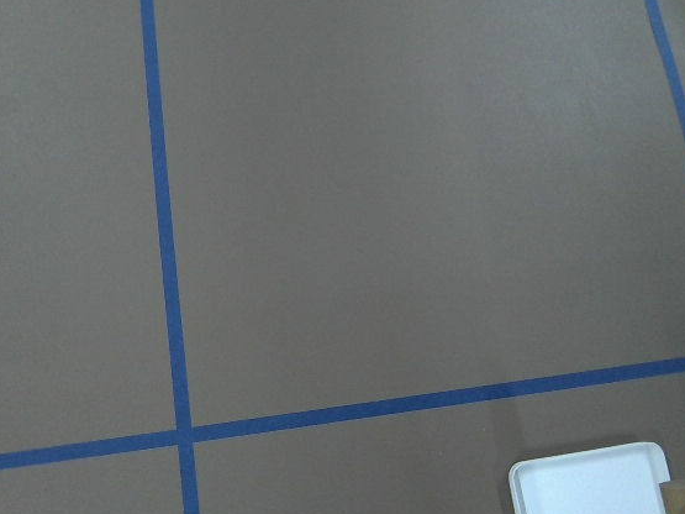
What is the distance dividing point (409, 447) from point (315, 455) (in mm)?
63

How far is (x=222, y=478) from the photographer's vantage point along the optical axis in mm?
372

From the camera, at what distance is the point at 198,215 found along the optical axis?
413mm

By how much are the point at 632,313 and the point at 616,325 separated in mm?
16

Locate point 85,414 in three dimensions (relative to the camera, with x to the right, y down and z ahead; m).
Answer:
(-0.172, 0.105, 0.376)

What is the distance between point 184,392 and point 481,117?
0.971 feet

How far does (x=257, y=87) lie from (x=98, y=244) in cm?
16.5

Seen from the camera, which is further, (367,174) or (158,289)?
(367,174)

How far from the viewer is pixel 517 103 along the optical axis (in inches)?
17.64

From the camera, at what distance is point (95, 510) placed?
36.3cm

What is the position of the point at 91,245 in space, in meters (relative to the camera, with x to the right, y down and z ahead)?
(-0.178, -0.008, 0.403)

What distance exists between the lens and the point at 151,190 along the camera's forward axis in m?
0.415

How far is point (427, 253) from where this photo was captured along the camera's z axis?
416 mm

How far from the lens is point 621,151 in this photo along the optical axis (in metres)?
0.443

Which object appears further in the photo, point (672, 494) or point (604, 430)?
point (604, 430)

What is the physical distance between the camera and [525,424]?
392mm

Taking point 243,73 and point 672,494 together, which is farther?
point 243,73

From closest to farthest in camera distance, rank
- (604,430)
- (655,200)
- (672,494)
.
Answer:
(672,494), (604,430), (655,200)

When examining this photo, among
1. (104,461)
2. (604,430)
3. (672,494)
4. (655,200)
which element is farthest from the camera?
(655,200)

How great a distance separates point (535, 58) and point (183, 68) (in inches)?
10.72

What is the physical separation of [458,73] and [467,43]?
2.7cm

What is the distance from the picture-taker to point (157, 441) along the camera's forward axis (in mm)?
375

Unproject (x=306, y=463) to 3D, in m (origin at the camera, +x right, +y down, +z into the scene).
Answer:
(-0.024, 0.138, 0.377)
